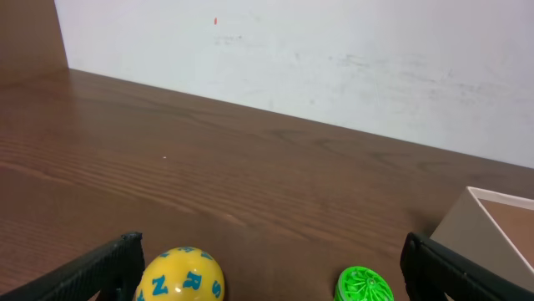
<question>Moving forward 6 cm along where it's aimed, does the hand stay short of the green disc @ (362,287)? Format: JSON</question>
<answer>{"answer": true}</answer>
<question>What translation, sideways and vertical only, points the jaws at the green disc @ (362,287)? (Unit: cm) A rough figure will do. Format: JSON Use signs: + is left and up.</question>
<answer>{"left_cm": -9, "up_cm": -15}</answer>
